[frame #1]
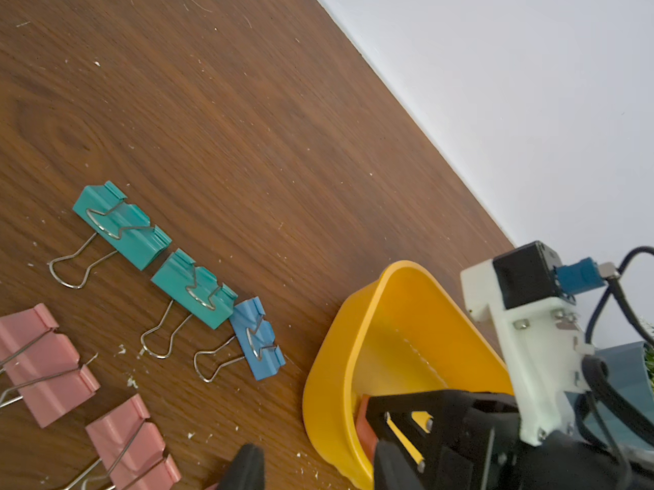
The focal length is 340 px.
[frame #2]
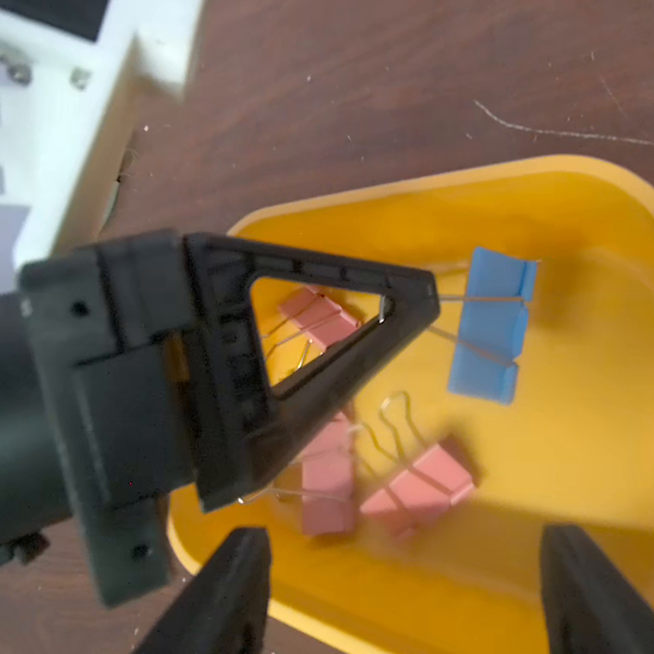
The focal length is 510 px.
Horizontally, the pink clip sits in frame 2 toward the right.
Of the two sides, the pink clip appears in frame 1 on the left.
